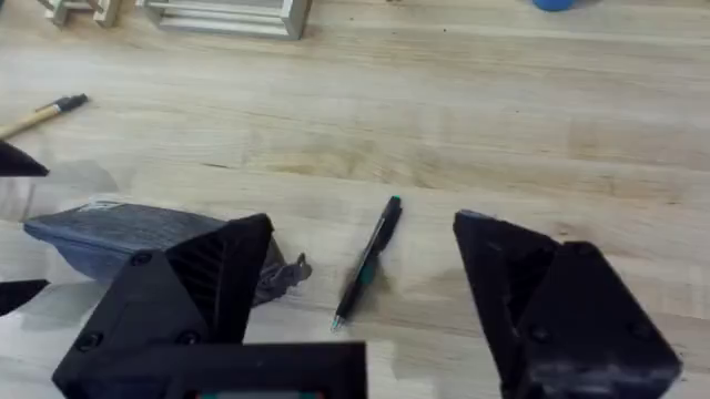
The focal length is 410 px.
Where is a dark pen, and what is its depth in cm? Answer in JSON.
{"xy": [368, 261], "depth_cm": 39.4}
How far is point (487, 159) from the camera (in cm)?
41.1
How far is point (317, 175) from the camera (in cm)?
42.8
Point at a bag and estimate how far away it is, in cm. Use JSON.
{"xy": [122, 232], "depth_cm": 35.3}
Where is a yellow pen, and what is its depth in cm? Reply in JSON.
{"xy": [44, 112], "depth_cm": 47.7}
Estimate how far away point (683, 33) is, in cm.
42.0
